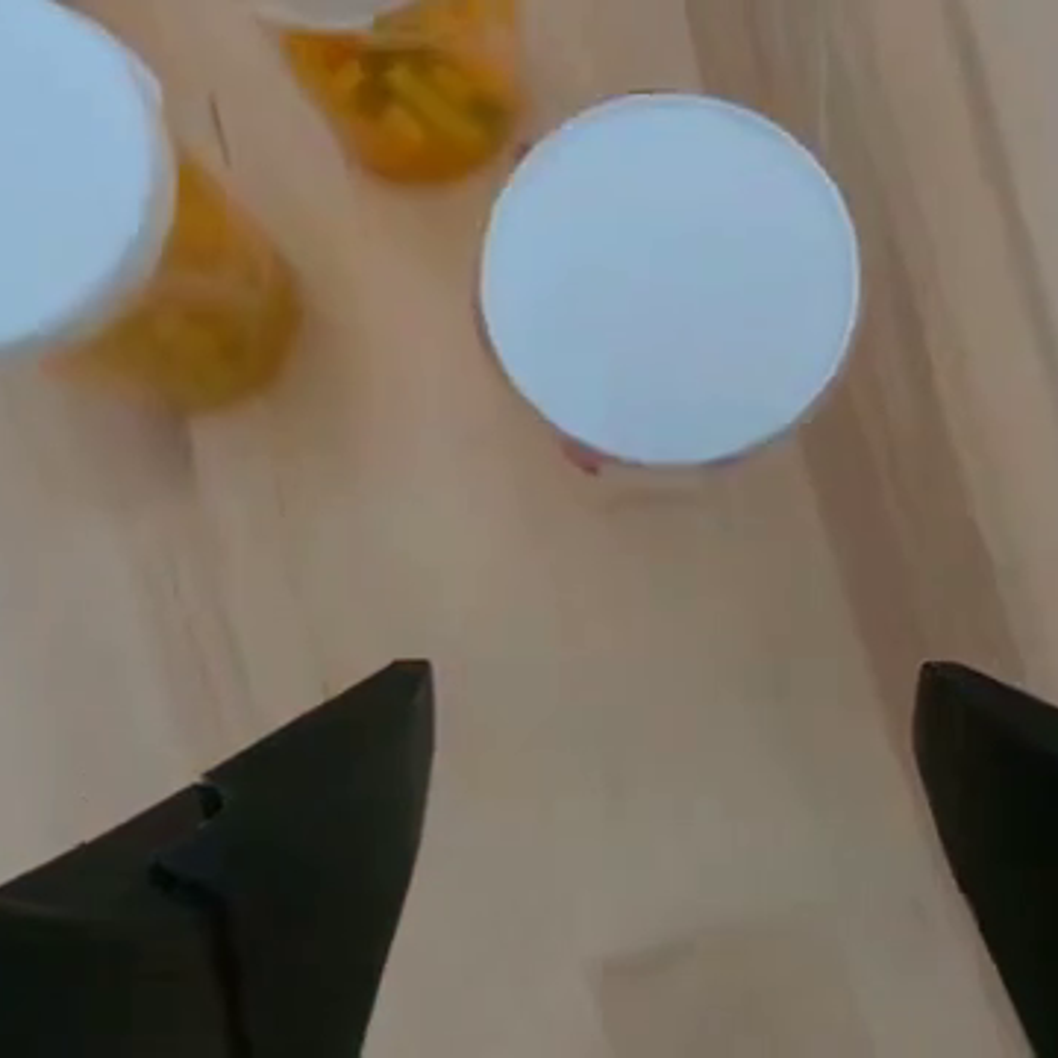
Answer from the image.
For my lab report, what is the width of the white cap at pixel 665,280? 45 mm
Say the depth of the white cap at pixel 665,280. 112 mm
